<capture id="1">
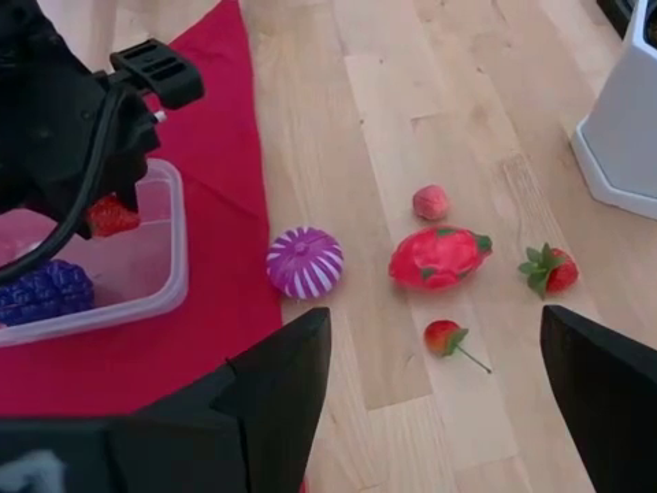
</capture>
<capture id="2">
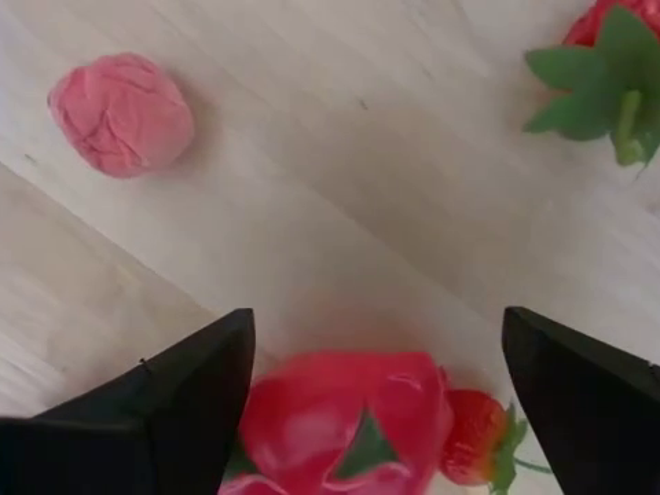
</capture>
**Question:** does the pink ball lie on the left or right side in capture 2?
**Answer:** Left.

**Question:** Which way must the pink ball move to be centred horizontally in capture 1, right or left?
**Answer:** Left.

